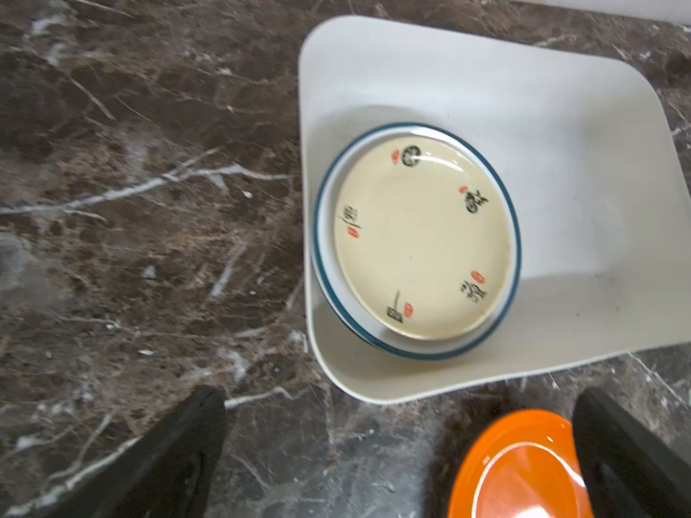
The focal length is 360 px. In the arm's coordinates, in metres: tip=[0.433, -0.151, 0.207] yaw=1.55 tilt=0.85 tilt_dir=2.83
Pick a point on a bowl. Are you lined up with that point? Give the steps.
Bowl: at (418, 249)
Going straight down, the gripper lands at: (329, 375)
Error right in the image ≈ 0.074 m
Error up in the image ≈ 0.083 m
Image right, in the arm's axes = (cos(yaw), sin(yaw)) = (cos(1.55), sin(1.55)) = (0.021, 1.000)
Image up, in the arm's axes = (-sin(yaw), cos(yaw)) = (-1.000, 0.021)
Move = error right * image right + error up * image up = 0.074 * (0.021, 1.000) + 0.083 * (-1.000, 0.021) = (-0.081, 0.076) m
Target = tip + move = (0.433, -0.151) + (-0.081, 0.076) = (0.352, -0.075) m
Length of the move = sqrt((-0.081)^2 + 0.076^2) = 0.111 m
Lined up (within 0.02 m)? 0.111 >= 0.02, so no
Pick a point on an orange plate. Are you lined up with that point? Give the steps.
Orange plate: at (520, 482)
Going straight down, the gripper lands at: (329, 375)
Error right in the image ≈ 0.175 m
Error up in the image ≈ -0.086 m
Image right, in the arm's axes = (cos(yaw), sin(yaw)) = (cos(1.55), sin(1.55)) = (0.021, 1.000)
Image up, in the arm's axes = (-sin(yaw), cos(yaw)) = (-1.000, 0.021)
Move = error right * image right + error up * image up = 0.175 * (0.021, 1.000) + (-0.086) * (-1.000, 0.021) = (0.090, 0.173) m
Target = tip + move = (0.433, -0.151) + (0.090, 0.173) = (0.523, 0.022) m
Length of the move = sqrt(0.090^2 + 0.173^2) = 0.195 m
Lined up (within 0.02 m)? 0.195 >= 0.02, so no
